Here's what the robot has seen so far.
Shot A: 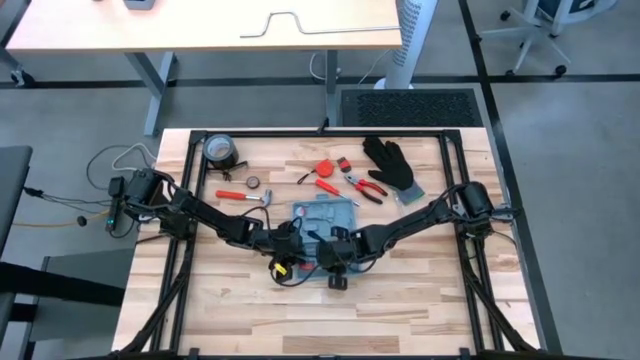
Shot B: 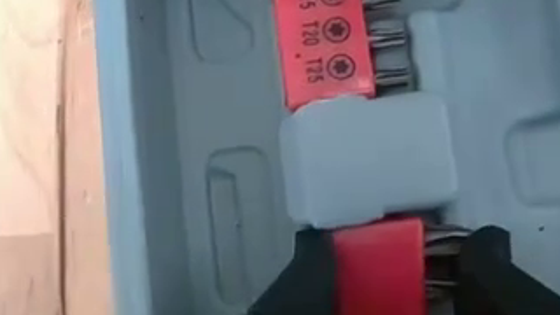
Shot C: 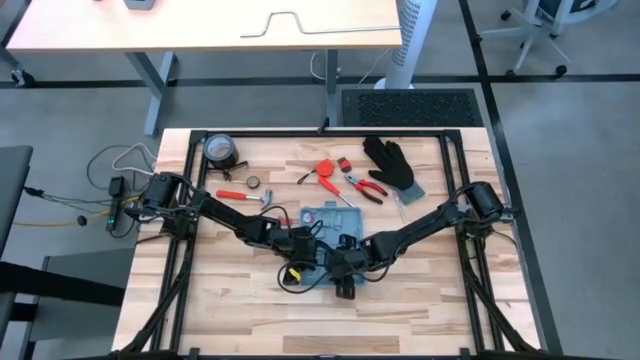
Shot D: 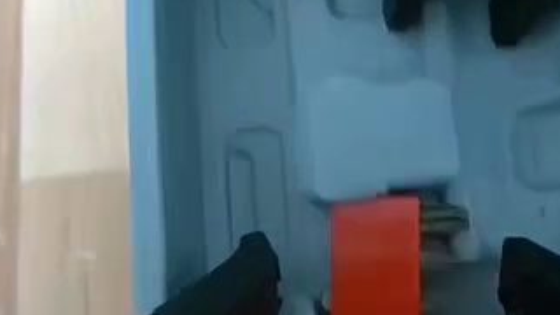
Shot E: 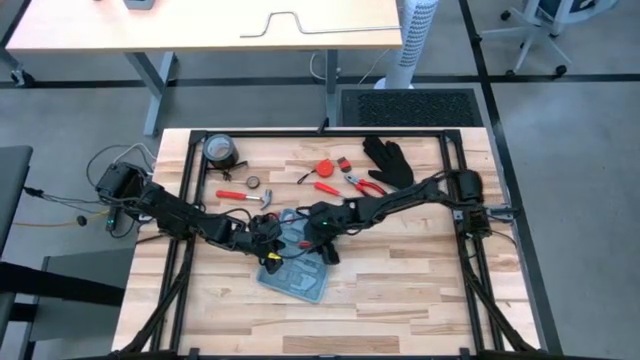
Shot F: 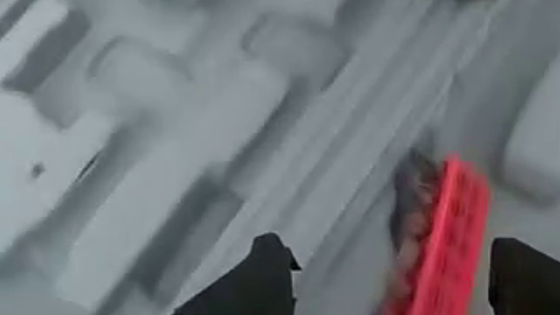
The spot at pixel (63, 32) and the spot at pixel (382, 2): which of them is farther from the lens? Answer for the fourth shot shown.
Of the pair the spot at pixel (63, 32) and the spot at pixel (382, 2), the one farther out is the spot at pixel (63, 32).
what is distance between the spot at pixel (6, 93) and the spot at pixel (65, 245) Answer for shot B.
Between the spot at pixel (6, 93) and the spot at pixel (65, 245), the distance is 30 mm.
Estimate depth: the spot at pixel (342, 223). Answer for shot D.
The camera depth at the spot at pixel (342, 223) is 110 mm.
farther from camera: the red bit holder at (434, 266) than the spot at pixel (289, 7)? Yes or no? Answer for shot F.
no
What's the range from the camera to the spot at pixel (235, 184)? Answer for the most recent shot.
The distance from the camera to the spot at pixel (235, 184) comes out to 153 mm.
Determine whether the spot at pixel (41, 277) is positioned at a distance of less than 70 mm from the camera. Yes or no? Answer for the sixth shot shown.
no
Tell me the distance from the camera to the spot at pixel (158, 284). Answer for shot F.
The z-distance from the camera to the spot at pixel (158, 284) is 148 mm.
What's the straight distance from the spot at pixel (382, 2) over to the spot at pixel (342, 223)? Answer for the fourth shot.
The actual distance between the spot at pixel (382, 2) and the spot at pixel (342, 223) is close to 51 mm.
